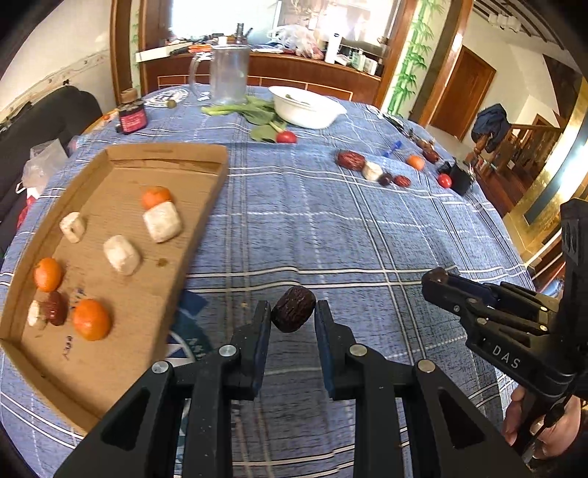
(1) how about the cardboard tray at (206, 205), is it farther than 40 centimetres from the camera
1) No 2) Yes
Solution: 1) No
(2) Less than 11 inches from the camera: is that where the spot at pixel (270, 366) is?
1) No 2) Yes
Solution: 2) Yes
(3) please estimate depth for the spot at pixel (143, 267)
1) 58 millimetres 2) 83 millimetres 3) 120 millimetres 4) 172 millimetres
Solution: 4) 172 millimetres
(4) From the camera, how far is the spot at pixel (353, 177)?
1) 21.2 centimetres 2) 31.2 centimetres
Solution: 2) 31.2 centimetres
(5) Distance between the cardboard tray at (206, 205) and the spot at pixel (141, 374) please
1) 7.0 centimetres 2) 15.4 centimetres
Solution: 2) 15.4 centimetres
